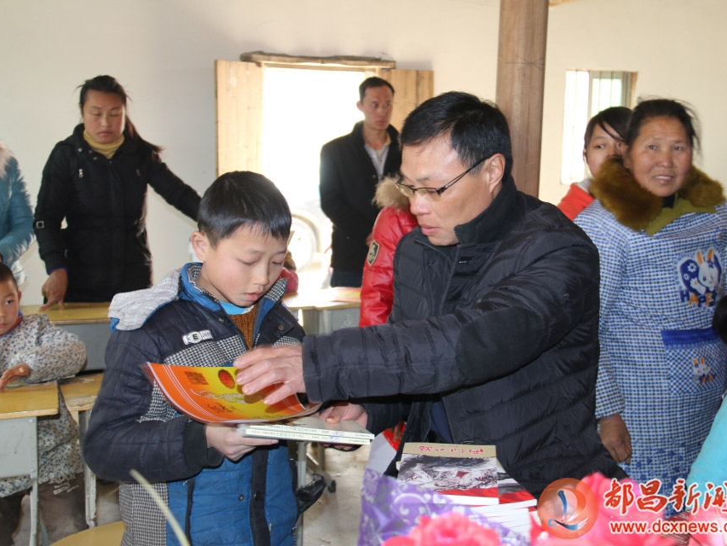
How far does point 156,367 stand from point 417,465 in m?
0.48

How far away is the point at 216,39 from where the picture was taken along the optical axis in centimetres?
679

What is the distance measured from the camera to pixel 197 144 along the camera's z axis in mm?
6861

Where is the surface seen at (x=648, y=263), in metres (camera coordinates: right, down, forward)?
(0.95, -0.03, 2.32)

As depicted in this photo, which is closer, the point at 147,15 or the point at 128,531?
the point at 128,531

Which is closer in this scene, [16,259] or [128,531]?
[128,531]

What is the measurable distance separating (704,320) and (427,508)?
184 cm

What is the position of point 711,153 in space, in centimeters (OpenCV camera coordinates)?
(477, -163, 957)

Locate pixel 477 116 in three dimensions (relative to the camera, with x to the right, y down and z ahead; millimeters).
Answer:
(247, -338, 1512)

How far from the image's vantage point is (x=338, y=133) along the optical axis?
26.0ft

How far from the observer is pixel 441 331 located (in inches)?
48.0

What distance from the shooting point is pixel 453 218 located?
1532mm

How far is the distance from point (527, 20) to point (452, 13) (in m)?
5.00

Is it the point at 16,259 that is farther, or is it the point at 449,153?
the point at 16,259

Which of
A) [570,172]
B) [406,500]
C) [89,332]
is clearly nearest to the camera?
[406,500]

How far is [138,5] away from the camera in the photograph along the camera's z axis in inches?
252

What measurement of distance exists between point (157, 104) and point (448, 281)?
5.80 m

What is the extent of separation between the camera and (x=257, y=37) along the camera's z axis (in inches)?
274

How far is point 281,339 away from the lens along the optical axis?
5.84ft

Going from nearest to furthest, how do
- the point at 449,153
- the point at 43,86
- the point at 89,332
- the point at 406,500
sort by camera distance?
the point at 406,500 → the point at 449,153 → the point at 89,332 → the point at 43,86

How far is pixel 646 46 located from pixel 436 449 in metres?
9.10

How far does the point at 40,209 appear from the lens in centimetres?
388

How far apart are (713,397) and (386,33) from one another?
19.8 feet
